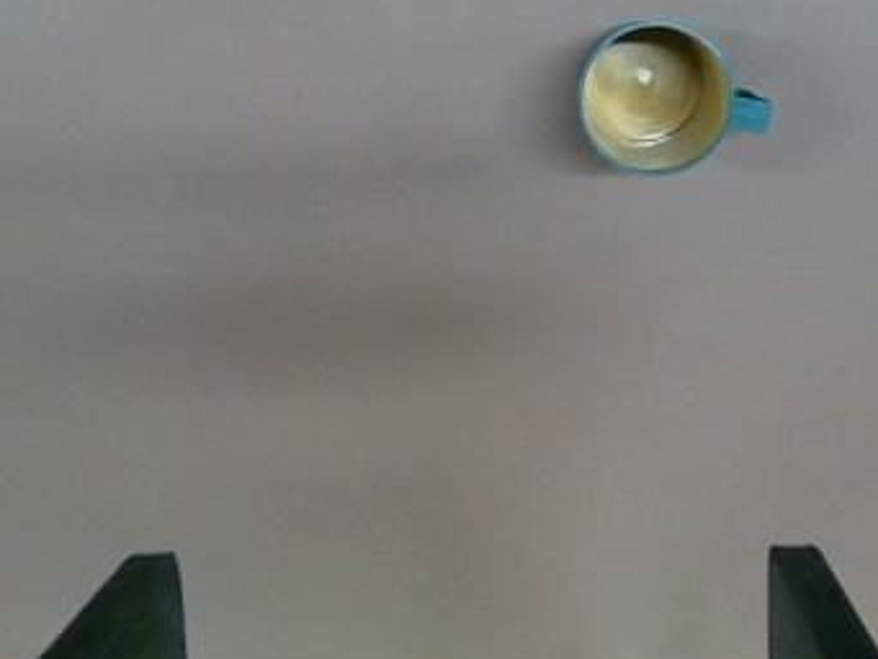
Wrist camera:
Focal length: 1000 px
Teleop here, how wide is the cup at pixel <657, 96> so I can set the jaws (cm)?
9.2 cm.
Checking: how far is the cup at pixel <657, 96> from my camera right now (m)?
0.613 m.
